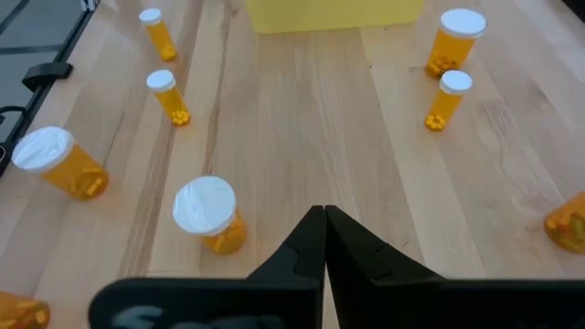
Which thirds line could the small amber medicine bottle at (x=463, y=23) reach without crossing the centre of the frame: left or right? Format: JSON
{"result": "right"}
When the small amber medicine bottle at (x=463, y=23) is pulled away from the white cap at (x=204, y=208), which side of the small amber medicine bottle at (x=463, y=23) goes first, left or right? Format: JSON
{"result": "right"}
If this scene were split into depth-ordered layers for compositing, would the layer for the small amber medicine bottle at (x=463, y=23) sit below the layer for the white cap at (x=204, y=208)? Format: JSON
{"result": "yes"}
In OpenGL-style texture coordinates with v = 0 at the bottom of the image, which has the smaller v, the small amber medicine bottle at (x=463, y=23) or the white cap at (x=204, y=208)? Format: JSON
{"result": "the white cap"}
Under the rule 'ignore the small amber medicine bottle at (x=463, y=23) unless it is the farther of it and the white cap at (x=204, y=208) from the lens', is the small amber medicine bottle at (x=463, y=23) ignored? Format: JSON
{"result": "no"}
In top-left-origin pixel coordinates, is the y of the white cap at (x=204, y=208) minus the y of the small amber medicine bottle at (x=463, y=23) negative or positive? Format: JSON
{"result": "positive"}
